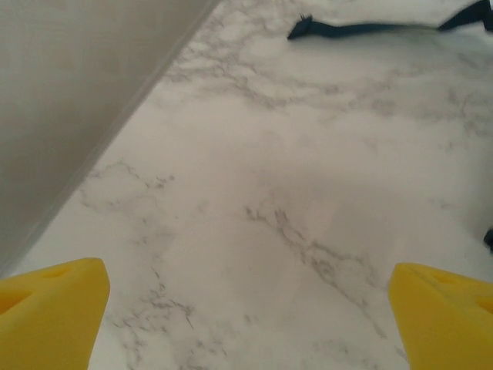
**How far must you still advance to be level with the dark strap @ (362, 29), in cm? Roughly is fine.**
18 cm more.

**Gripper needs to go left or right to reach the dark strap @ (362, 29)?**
I'd say right.

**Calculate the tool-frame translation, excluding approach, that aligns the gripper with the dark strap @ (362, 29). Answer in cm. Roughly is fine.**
It's 8 cm to the right and 8 cm up.

